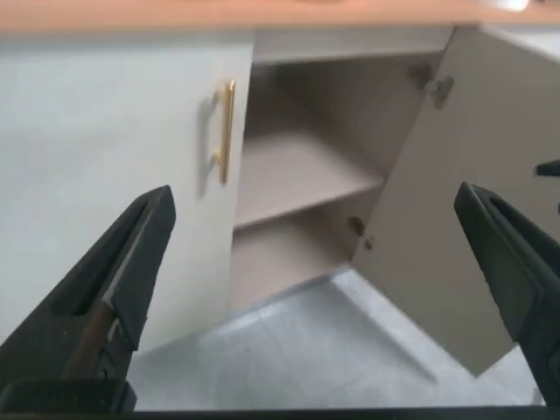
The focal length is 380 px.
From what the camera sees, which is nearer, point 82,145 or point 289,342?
point 82,145

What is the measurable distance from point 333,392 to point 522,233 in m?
0.894

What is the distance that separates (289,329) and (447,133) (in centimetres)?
59.8

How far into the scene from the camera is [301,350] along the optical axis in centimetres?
93.4

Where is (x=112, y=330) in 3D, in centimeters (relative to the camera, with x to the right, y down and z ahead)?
(-3.7, 2.6, 8.3)

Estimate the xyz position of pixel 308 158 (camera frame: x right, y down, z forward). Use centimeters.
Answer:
(6.3, -11.3, 82.9)

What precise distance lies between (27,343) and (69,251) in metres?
0.459

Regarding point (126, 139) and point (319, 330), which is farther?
point (319, 330)

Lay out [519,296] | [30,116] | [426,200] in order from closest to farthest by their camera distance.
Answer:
[519,296] < [30,116] < [426,200]

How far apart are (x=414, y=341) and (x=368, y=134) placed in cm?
56.8

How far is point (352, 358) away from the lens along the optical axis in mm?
940

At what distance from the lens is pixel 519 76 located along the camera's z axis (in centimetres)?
54.6

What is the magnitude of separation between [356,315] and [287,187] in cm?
46.7

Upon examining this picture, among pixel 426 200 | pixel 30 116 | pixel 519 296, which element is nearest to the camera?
pixel 519 296

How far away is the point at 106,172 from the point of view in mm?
430

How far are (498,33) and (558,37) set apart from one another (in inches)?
12.07

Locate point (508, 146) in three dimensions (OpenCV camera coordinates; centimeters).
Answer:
(36.2, -10.1, 59.0)

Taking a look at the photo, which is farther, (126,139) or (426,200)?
(426,200)

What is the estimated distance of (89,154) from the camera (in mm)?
406

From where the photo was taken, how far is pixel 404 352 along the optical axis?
97.4cm

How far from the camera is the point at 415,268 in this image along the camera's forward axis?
0.822 metres

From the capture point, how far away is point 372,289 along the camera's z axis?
3.529 feet

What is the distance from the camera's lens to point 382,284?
92.0 centimetres
